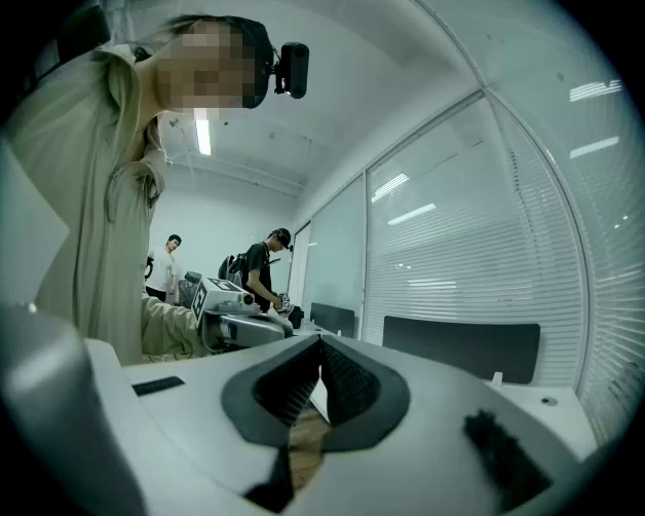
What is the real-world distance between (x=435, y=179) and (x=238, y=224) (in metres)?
2.354

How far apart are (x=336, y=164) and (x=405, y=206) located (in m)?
1.164

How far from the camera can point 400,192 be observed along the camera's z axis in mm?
931

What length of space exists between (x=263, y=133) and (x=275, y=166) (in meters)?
0.548

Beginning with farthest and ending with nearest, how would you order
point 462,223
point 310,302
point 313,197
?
point 313,197, point 310,302, point 462,223

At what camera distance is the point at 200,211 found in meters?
1.860

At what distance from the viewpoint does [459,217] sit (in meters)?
0.605

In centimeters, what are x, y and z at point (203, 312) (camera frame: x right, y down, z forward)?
(-16.3, 7.6, 17.7)

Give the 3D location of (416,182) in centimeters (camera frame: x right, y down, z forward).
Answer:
(59.0, -47.3, 83.0)

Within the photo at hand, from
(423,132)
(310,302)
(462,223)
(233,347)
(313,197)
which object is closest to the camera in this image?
(233,347)

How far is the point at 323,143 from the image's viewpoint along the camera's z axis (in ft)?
5.884

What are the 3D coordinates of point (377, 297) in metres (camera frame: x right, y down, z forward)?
(0.353, 0.255, 0.951)

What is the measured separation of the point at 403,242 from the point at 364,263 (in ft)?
1.050

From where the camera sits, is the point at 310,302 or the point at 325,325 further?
the point at 310,302

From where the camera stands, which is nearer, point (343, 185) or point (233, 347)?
point (233, 347)

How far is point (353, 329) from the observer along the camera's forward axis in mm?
1031

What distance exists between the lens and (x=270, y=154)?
1931mm

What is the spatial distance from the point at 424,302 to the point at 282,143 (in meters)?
2.337

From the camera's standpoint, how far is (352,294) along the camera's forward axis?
1.134 meters

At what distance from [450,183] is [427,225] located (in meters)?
0.270

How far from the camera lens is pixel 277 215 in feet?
7.886

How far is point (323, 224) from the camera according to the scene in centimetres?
172.5

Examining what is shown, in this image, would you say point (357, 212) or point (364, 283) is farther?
point (357, 212)
